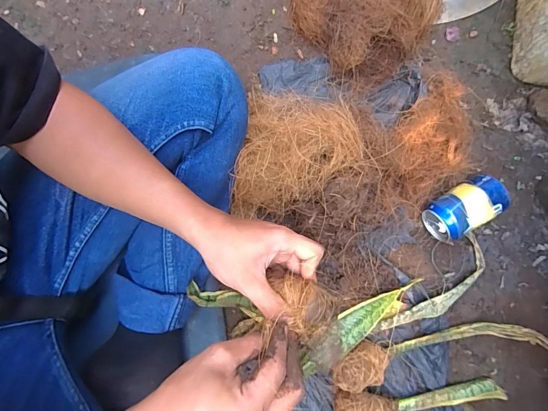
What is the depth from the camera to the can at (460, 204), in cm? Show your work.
Edges: (426, 230), (503, 184)
Actual span across the view ≈ 13.7 cm
Apparent span = √((503 - 426)² + (230 - 184)²) = 90 px
Focal length ≈ 340 px
Depth = focal length × actual span / apparent span = 340 × 13.7 / 90 = 51.8 cm
